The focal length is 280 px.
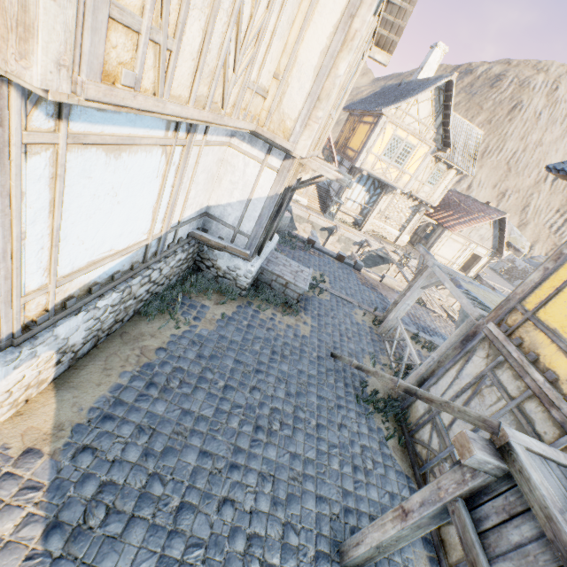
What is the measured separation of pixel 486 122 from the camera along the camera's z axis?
70312mm

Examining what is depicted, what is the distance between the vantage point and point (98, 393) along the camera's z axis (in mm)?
4336

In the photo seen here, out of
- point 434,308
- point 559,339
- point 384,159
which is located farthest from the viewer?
point 384,159

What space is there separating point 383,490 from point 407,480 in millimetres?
734

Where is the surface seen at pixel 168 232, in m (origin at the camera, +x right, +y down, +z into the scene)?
(-2.35, -1.04, 5.80)

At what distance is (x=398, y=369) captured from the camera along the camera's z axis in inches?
334

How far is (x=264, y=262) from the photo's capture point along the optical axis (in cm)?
863

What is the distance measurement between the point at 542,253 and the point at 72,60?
72.3 m

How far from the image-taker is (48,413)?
12.7ft

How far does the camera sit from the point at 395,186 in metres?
18.6

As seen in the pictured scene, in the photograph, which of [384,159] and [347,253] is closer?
[384,159]

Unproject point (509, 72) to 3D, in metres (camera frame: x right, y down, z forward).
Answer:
(63.38, -59.16, 79.38)

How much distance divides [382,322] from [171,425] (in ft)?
26.5

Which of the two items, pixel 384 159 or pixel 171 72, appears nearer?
pixel 171 72

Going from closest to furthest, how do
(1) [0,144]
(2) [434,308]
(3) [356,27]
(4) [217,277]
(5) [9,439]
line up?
(1) [0,144] < (5) [9,439] < (3) [356,27] < (4) [217,277] < (2) [434,308]

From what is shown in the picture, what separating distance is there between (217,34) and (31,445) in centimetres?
533

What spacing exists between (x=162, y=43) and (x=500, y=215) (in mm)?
28031

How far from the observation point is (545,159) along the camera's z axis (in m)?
66.1

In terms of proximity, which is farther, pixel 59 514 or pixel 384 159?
pixel 384 159

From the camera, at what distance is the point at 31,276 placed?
315 centimetres

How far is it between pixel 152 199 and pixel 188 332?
2824 millimetres

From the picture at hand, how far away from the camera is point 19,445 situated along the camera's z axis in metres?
3.47

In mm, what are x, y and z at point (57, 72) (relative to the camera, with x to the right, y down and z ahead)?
(-1449, -1352, 1814)
